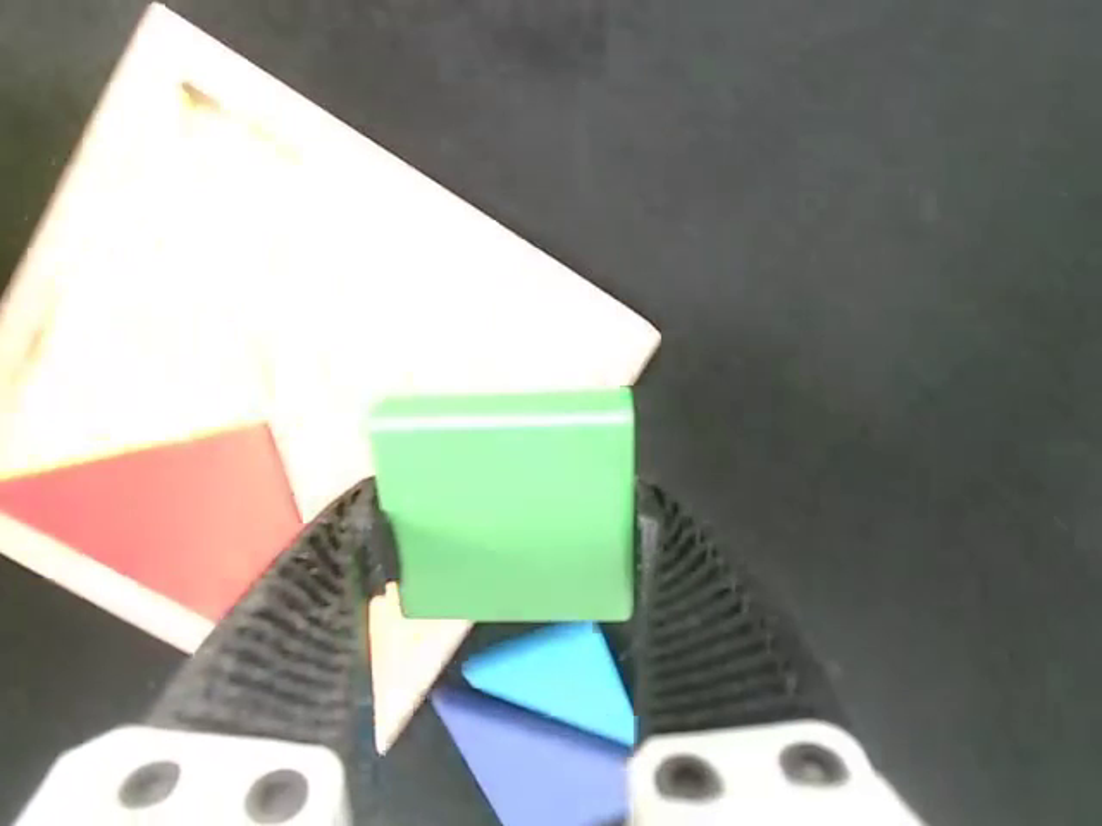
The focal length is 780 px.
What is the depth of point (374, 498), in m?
0.12
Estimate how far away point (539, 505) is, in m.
0.12
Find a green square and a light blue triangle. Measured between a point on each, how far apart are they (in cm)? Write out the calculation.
Green square: at (501, 498), depth ≈ 11.7 cm
Light blue triangle: at (553, 673), depth ≈ 18.6 cm
Difference in the image plane ≈ 5.1 cm
Depth difference = 18.6 - 11.7 = 6.9 cm
Distance = √(difference in the image plane² + depth difference²) = √(5.1² + 6.9²) = 8.6 cm
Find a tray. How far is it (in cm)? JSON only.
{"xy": [345, 327], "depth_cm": 17.3}
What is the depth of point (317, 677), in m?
0.08
